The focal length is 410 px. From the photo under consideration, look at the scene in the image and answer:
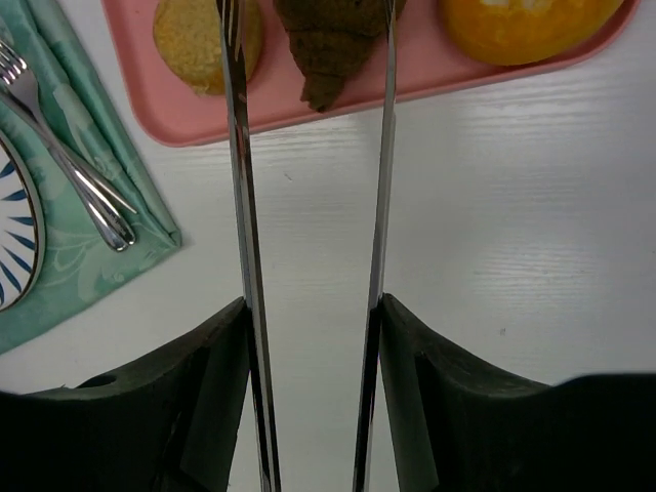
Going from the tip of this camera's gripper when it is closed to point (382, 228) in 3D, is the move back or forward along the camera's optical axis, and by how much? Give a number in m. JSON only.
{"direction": "forward", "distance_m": 0.116}

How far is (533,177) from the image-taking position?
23.4 centimetres

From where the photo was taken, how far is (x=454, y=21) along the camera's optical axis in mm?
195

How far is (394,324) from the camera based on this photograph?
10.8 centimetres

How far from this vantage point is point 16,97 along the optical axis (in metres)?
0.299

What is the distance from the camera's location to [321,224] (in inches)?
10.88

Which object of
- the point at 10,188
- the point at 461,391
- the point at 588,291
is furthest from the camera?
the point at 10,188

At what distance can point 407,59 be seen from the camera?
23.0 cm

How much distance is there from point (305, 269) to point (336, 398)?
108 millimetres

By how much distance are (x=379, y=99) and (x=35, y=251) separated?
1.011 ft

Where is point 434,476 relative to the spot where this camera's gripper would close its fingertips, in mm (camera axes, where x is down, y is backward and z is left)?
(20, 80, -23)

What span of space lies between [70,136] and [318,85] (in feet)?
0.664

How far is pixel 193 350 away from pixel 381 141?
0.631 ft

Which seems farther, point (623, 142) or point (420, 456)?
point (623, 142)

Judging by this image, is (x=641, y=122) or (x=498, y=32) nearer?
(x=498, y=32)

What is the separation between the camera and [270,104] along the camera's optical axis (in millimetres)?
259

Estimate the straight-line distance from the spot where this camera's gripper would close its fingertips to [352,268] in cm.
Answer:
13.2

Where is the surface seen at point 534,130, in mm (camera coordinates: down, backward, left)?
(-67, -227, -115)

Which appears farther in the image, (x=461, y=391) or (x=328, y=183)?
(x=328, y=183)

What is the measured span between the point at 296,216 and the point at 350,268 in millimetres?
51

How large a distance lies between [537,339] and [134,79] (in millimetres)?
321

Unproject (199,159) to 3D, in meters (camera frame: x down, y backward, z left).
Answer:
(-0.063, -0.286, 0.092)

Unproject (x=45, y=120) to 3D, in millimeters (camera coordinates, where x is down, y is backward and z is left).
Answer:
(-97, -301, 214)

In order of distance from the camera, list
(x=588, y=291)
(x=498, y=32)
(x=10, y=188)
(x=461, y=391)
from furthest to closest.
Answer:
1. (x=10, y=188)
2. (x=588, y=291)
3. (x=498, y=32)
4. (x=461, y=391)

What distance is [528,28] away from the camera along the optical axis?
0.596 ft

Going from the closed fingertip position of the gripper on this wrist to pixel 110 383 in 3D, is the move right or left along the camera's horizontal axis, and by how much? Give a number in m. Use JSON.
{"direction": "left", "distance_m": 0.033}

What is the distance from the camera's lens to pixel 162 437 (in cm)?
6.5
